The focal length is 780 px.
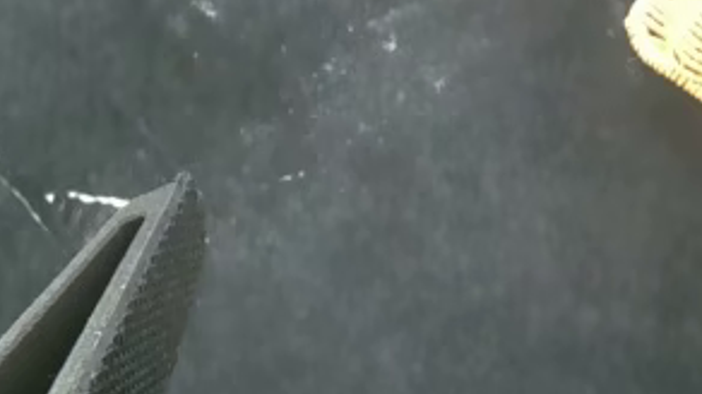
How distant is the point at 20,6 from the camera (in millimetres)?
402

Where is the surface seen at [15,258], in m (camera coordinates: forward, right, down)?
(0.333, -0.136, 0.026)

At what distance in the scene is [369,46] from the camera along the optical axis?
352 mm

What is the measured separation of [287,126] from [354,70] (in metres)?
0.039

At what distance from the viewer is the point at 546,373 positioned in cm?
26.9

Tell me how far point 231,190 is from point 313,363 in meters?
0.084

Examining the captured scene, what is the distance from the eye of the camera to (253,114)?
13.65 inches

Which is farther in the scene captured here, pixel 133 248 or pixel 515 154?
pixel 515 154

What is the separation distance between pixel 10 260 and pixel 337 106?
148 mm

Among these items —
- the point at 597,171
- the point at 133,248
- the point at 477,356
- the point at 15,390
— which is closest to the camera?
the point at 15,390

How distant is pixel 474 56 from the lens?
33.9 cm

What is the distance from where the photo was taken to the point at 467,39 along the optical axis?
0.344m

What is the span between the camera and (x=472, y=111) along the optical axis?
32.6 centimetres

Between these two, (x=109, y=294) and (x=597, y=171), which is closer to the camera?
(x=109, y=294)

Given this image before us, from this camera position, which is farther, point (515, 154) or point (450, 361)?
point (515, 154)

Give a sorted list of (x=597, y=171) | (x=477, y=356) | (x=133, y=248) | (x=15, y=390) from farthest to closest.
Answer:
1. (x=597, y=171)
2. (x=477, y=356)
3. (x=133, y=248)
4. (x=15, y=390)

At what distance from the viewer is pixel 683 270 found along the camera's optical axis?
0.276 m

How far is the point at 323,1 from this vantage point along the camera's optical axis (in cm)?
36.9

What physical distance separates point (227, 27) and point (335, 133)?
0.267 ft

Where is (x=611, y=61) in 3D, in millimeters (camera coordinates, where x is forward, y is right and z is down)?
(325, 111, -57)

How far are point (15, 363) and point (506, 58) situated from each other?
276mm

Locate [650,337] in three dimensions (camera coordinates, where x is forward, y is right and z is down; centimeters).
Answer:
(26.7, 10.7, 5.0)

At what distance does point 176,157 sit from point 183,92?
0.109 ft
